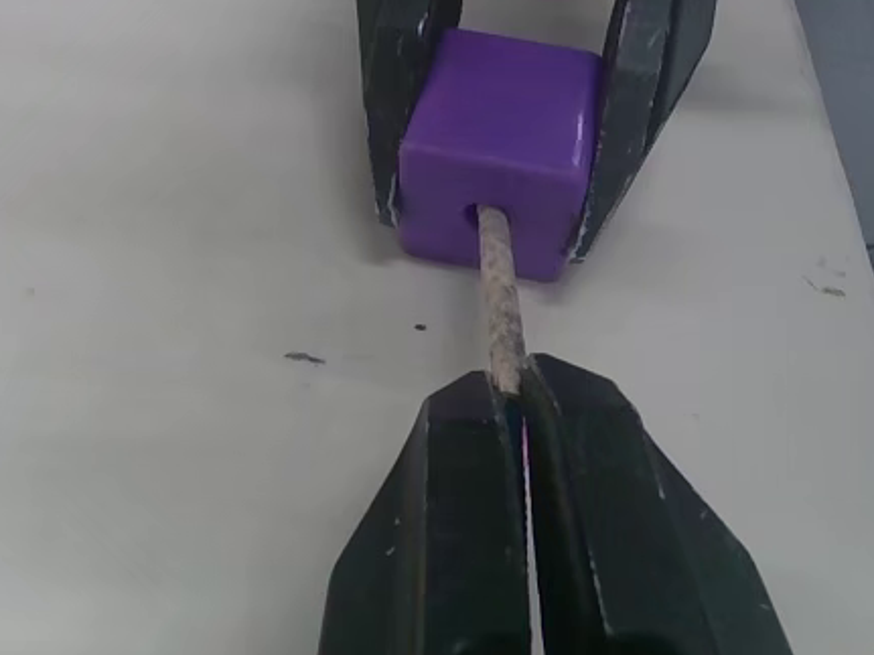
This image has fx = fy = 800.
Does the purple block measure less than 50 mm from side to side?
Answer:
yes
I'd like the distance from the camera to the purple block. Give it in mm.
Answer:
The estimated depth of the purple block from the camera is 125 mm.
